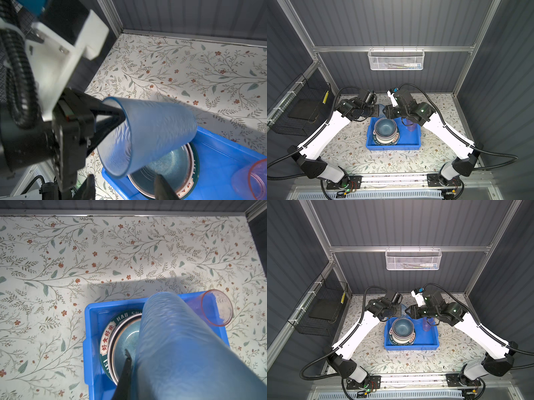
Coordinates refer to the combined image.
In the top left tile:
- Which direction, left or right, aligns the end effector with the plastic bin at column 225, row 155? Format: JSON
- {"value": "right"}
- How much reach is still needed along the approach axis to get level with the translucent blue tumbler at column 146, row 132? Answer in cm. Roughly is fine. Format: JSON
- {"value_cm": 5}
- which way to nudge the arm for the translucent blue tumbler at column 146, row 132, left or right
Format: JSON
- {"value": "right"}
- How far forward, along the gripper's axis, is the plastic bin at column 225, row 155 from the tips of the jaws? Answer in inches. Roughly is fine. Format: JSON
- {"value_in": 7}
